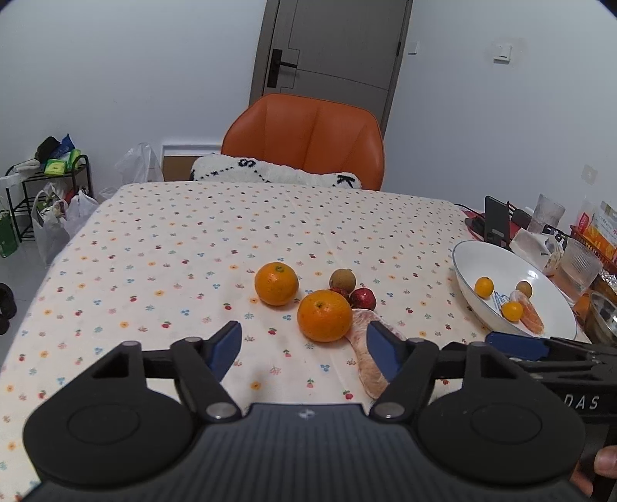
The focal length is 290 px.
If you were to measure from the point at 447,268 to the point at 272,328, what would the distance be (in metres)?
0.261

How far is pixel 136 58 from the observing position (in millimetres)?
1087

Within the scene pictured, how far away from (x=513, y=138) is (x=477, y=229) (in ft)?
2.254

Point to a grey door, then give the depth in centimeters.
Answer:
(332, 43), 132.2 centimeters

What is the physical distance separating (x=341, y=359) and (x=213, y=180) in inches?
25.08

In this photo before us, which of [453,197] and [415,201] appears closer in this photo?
[415,201]

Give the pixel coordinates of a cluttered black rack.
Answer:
(50,185)

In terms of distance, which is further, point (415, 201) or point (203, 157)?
point (203, 157)

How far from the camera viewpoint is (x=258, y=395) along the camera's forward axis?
6.94 inches

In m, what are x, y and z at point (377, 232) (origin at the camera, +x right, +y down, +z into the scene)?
(0.105, -0.037, 0.416)

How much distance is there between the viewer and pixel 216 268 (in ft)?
0.921

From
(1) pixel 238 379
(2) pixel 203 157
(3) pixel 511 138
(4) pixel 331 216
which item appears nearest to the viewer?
(1) pixel 238 379

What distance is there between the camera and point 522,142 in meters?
0.790

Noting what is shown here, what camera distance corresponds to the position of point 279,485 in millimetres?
38

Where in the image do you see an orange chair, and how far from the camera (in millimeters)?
(305, 135), 809 millimeters

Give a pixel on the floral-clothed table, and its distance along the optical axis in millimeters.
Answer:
(174, 239), 309 millimeters

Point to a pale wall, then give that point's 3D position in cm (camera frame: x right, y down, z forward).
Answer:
(135, 77), at (-95.3, -100.2, 115.2)

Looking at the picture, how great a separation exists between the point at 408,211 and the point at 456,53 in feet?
3.871

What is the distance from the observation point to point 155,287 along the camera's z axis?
0.241 m

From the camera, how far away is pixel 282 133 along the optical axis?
80.0cm

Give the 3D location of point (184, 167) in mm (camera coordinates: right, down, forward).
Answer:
(-699, -516, 1485)

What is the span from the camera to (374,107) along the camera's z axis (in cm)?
161.5
